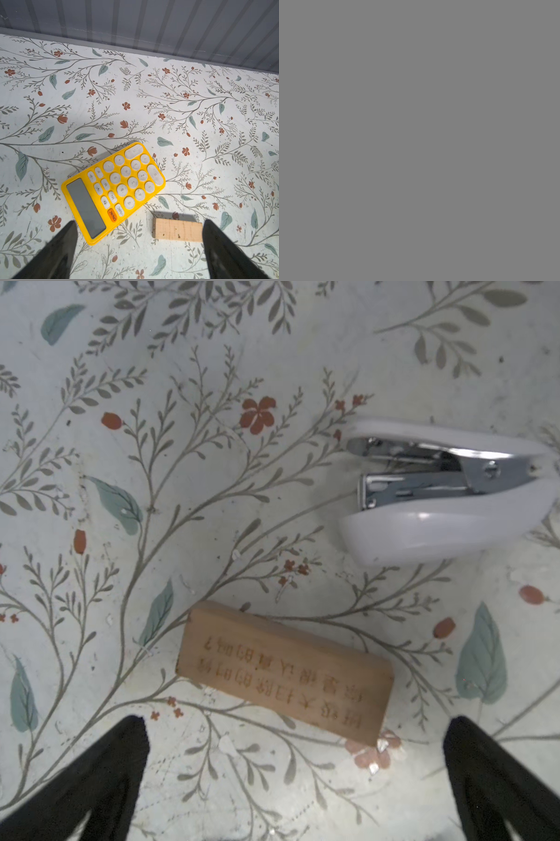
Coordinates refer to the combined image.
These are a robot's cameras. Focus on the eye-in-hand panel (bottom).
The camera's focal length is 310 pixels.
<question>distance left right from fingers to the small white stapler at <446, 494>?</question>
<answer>44 mm to the right</answer>
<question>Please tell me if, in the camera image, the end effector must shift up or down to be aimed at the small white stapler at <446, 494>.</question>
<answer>Up</answer>
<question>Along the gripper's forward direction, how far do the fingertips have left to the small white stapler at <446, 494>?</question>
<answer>26 mm</answer>
